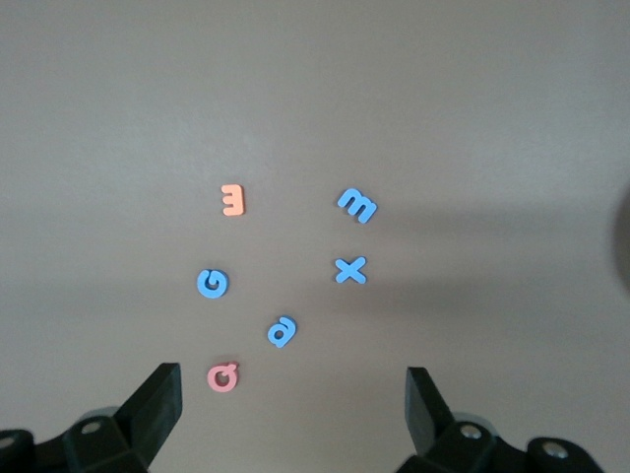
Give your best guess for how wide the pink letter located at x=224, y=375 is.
About 35 mm
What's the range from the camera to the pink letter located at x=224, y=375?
About 432 mm
